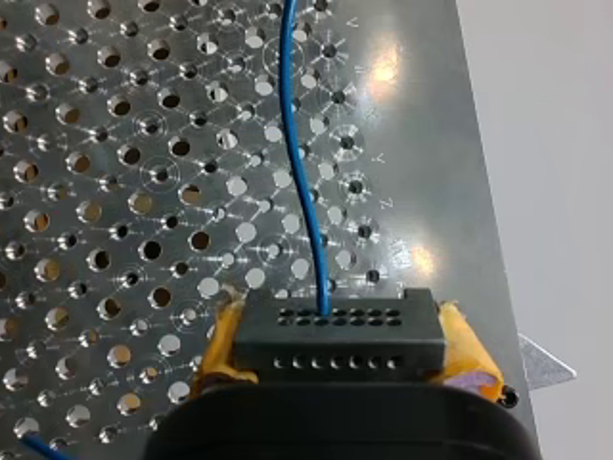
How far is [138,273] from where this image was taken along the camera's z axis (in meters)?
0.239

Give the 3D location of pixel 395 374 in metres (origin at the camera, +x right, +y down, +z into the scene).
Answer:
(0.017, 0.027, 0.106)

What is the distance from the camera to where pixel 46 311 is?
9.21 inches

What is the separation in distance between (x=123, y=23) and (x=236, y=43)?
1.80 inches

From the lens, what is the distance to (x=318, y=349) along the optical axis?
105mm

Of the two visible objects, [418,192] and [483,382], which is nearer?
[483,382]

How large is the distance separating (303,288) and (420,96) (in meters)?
0.100

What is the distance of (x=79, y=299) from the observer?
236mm

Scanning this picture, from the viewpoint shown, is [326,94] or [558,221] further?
[558,221]

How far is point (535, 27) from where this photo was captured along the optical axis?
277mm

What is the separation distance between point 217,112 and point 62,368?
0.121 meters

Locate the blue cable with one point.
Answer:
(303, 173)

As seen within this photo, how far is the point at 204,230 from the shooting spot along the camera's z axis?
0.243 m

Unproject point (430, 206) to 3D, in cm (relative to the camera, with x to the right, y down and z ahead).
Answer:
(5.5, -1.1, 25.6)

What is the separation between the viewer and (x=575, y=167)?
0.281 m

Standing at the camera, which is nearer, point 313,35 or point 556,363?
point 313,35

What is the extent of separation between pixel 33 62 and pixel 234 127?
0.082 metres

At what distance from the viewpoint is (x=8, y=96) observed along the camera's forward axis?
0.235 m

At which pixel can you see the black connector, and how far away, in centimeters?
[338,338], 10.6 centimeters
